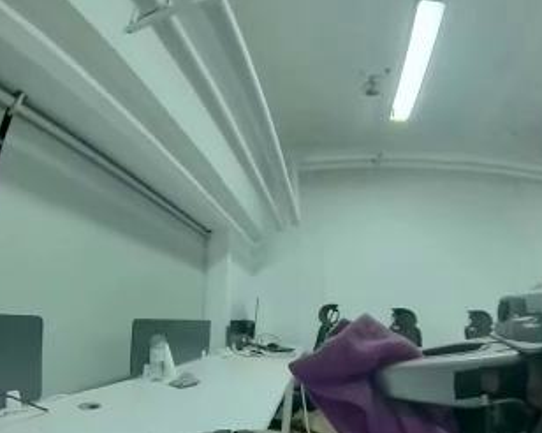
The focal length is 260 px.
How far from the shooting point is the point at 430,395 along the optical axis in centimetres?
14.0

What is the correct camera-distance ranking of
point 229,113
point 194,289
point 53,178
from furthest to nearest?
point 194,289
point 229,113
point 53,178

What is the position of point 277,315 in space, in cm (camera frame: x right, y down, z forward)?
(9.0, 109.9, 284.1)

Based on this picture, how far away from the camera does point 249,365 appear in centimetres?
134.9

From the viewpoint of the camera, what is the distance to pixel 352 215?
3.141 meters

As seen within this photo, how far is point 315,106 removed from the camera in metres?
2.824

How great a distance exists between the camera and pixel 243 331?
87.41 inches

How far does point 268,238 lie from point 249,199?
753 mm

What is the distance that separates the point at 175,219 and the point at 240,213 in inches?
31.76

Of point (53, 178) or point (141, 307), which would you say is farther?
point (141, 307)

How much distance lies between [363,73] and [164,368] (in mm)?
2782

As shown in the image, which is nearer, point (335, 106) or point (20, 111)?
point (20, 111)

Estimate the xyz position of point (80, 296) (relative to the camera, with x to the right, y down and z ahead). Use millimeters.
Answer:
(-810, 297, 916)

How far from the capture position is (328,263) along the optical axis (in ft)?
9.785

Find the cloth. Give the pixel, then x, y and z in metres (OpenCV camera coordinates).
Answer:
[370, 384], at (0.078, 0.117, 0.166)

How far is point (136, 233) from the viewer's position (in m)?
1.380

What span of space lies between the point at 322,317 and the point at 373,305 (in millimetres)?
1098

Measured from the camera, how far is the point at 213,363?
128.9 centimetres
